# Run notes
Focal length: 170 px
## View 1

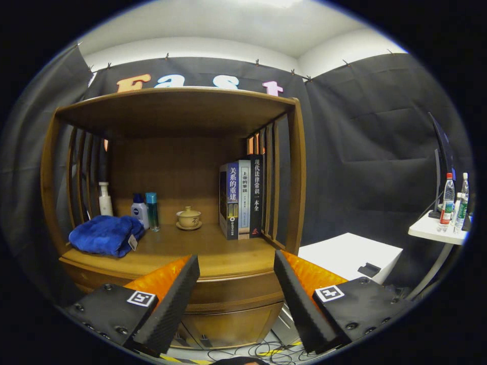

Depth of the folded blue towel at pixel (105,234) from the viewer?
0.274 m
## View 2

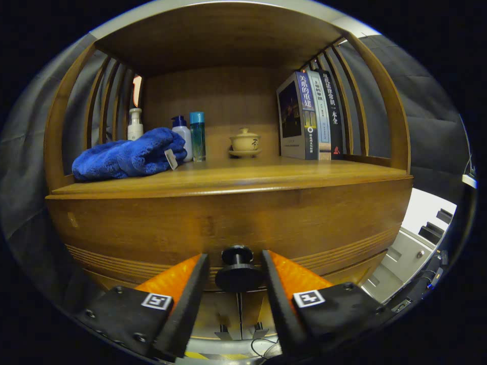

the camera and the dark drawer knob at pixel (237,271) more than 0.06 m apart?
Yes
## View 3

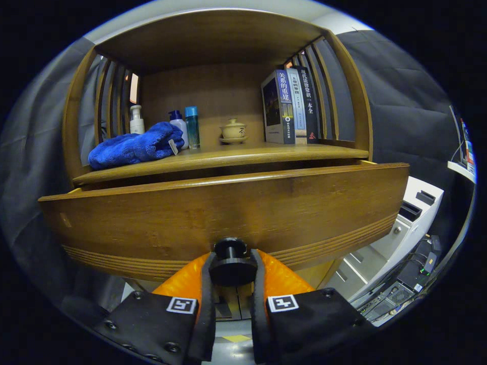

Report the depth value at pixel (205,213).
0.127 m
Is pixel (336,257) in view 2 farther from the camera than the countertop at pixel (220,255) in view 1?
No
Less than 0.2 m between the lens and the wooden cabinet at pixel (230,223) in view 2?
Yes
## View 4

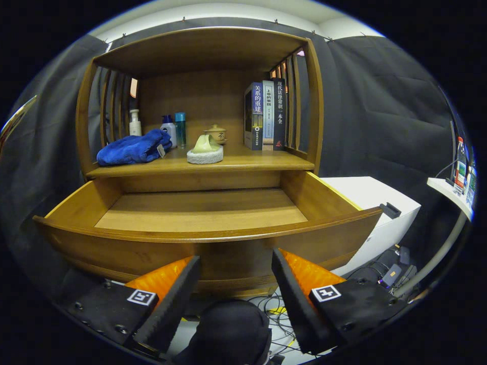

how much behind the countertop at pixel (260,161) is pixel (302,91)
0.401 m
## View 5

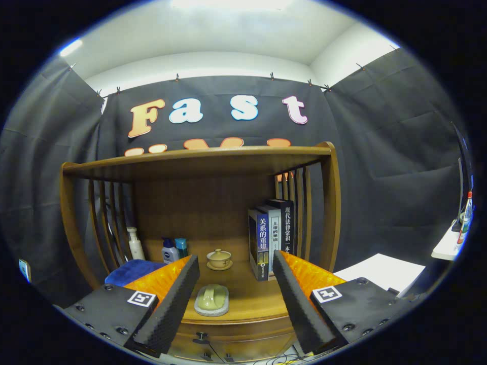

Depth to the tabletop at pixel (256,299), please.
0.322 m
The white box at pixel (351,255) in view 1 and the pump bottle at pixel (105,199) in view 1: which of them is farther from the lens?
The white box
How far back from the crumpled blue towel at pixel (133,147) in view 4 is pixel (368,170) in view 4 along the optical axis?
0.607 m
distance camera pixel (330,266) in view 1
0.461 m
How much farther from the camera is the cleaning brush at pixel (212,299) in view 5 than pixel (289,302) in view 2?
0.208 m
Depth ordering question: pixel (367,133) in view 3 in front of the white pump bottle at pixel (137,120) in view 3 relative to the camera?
Yes
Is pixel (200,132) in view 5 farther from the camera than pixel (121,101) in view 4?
Yes
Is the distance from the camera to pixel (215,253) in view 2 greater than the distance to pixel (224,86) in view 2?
No
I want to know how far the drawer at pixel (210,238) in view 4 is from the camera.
0.127 m
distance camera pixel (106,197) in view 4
0.348 m
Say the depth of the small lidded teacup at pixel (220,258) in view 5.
0.496 m
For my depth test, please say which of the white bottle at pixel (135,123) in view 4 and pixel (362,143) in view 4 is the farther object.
Pixel (362,143) in view 4
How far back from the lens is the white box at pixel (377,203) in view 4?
0.444 m
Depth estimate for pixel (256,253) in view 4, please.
0.141 m
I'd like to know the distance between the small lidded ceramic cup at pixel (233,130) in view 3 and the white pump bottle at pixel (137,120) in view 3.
0.307 m
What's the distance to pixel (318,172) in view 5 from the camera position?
1.004 m
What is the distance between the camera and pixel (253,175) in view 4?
0.469 m
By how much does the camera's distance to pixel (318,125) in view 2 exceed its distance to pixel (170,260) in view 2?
0.178 m
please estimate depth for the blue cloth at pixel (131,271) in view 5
0.336 m
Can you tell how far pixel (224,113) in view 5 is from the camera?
1.093 m
